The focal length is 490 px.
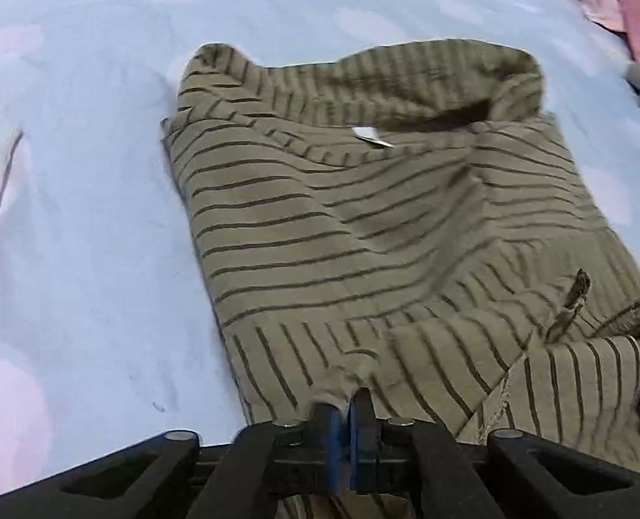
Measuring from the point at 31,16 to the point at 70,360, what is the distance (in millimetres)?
313

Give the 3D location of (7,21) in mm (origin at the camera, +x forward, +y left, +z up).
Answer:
(321, 269, 206)

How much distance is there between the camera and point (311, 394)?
19.9 centimetres

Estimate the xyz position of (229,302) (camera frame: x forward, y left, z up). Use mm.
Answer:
(223, 41, -20)

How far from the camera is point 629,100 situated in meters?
0.548

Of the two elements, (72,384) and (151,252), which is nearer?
(72,384)

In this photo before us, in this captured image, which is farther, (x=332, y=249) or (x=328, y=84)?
(x=328, y=84)

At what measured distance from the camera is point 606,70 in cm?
57.8

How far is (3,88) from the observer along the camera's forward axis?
0.280m

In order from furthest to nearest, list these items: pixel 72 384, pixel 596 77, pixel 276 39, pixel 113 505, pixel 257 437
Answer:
pixel 596 77 > pixel 276 39 > pixel 72 384 > pixel 257 437 > pixel 113 505

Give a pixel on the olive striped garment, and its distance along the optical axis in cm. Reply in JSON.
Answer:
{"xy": [386, 240], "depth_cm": 26.9}

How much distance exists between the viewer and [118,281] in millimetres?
232

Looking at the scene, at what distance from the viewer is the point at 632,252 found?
364 millimetres

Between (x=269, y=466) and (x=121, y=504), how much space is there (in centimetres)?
3.1

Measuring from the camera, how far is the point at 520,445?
0.283 ft

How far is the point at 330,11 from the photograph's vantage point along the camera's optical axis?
429 mm

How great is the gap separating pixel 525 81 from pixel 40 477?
399 mm

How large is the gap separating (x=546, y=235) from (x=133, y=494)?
0.940ft
